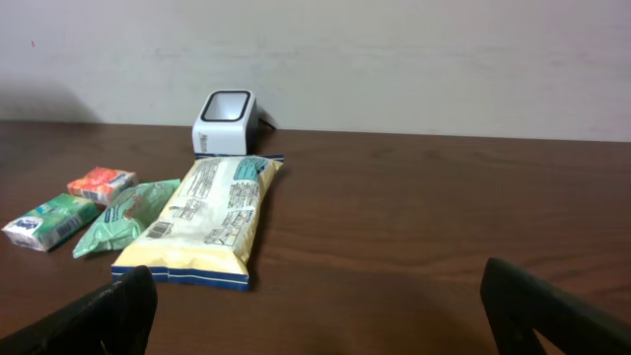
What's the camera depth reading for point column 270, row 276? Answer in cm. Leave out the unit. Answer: 31.7
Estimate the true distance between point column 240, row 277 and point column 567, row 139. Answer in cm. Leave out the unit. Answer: 59.2
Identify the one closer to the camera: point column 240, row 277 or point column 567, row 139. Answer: point column 240, row 277
